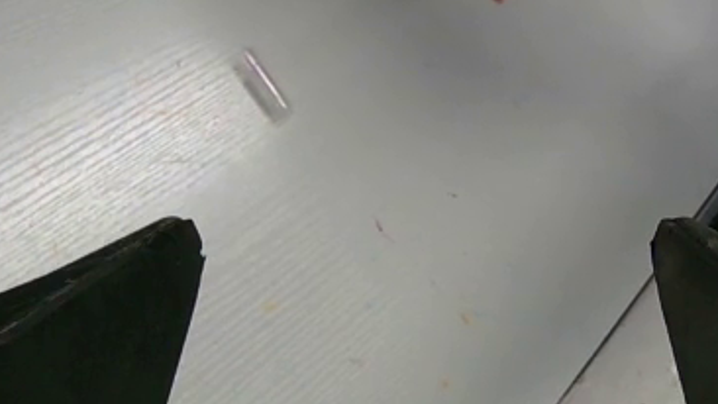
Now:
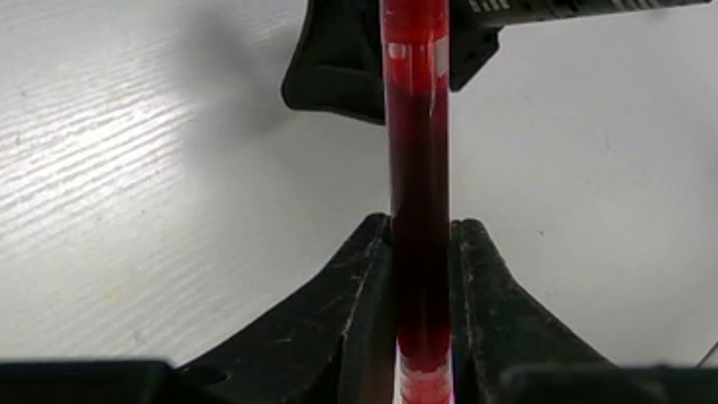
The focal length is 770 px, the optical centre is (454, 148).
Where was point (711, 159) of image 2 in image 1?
[626, 103]
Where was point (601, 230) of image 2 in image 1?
[519, 185]
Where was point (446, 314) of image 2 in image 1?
moved
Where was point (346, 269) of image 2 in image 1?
on the gripper
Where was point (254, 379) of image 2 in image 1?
on the gripper
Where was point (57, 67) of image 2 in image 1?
out of view
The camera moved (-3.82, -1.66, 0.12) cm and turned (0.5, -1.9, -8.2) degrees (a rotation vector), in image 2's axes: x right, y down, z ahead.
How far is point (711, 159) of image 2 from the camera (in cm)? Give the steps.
Same point in image 1: (626, 103)
Lens distortion: small
Without the rotation = (626, 103) rotated by (-0.5, 1.9, 8.2) degrees = (657, 136)
Parallax in x = 657 - 711 = -54 px
Pixels from centre = 657 - 454 = 203 px
Depth = (focal length * move right - pixels from centre * move ahead) / parallax = (770 * (-3.82) - 203 * 0.12) / (-54) = (-2941.4 - 24.36) / (-54) = -2965.76 / (-54) = 54.9 cm
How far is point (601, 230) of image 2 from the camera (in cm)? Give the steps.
Same point in image 1: (519, 185)
Lens distortion: small
Without the rotation = (519, 185) rotated by (-0.5, 1.9, 8.2) degrees = (538, 203)
Parallax in x = 538 - 601 = -63 px
Pixels from centre = 538 - 454 = 84 px
Depth = (focal length * move right - pixels from centre * move ahead) / parallax = (770 * (-3.82) - 84 * 0.12) / (-63) = (-2941.4 - 10.08) / (-63) = -2951.48 / (-63) = 46.8 cm
